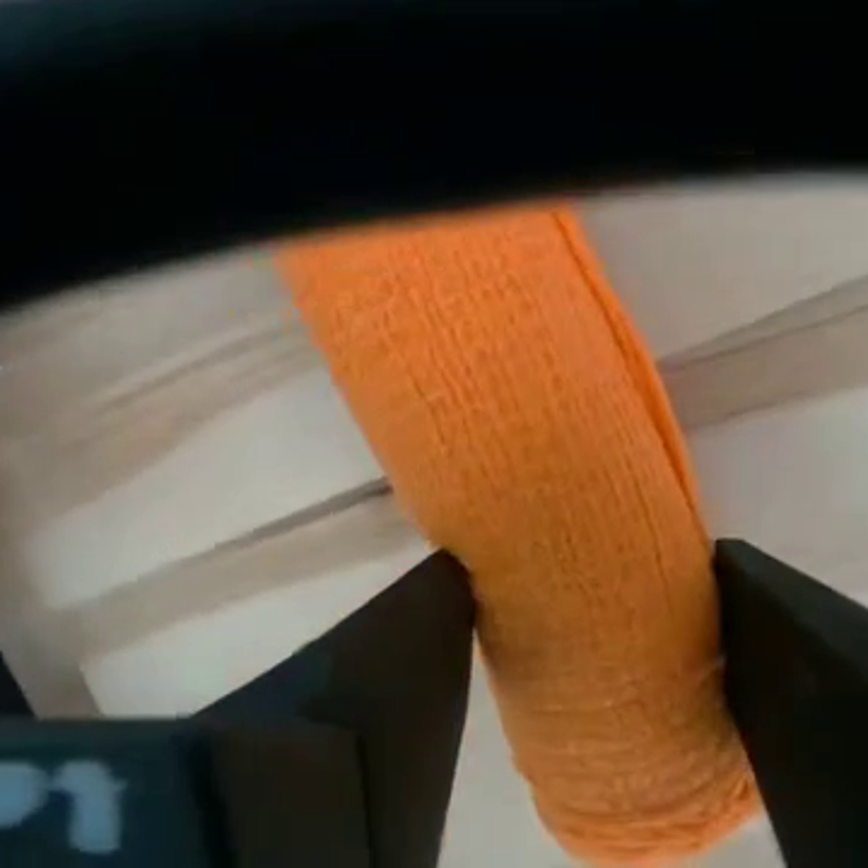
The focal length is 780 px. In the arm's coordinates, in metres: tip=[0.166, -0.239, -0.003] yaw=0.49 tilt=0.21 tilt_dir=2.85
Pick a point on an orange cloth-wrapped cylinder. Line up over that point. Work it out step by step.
Orange cloth-wrapped cylinder: pixel (524, 483)
Where the gripper would land: (601, 576)
Gap right in the picture ≈ -0.008 m
Gap up in the picture ≈ 0.017 m
Picture right, in the arm's axes = (cos(yaw), sin(yaw)) = (cos(0.49), sin(0.49)) = (0.882, 0.471)
Picture up, in the arm's axes = (-sin(yaw), cos(yaw)) = (-0.471, 0.882)
Move = gap right × picture right + gap up × picture up = -0.008 × (0.882, 0.471) + 0.017 × (-0.471, 0.882) = (-0.015, 0.011) m
Goal = tip + move = (0.166, -0.239) + (-0.015, 0.011) = (0.151, -0.228) m
Length of the move = √((-0.015)² + 0.011²) = 0.019 m
Lined up to begin with (within 0.02 m)? 0.019 < 0.02, so yes
